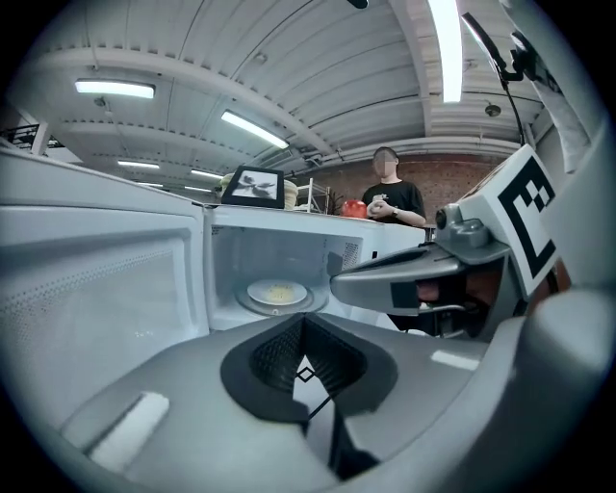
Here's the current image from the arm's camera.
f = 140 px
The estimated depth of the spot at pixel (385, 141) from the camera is 223.1 centimeters.
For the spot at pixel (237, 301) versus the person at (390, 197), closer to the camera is the spot at pixel (237, 301).
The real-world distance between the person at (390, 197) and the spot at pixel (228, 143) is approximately 326.9 centimeters.
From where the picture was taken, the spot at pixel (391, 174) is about 104.7 centimeters away.
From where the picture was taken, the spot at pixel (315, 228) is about 25.9 centimeters away.
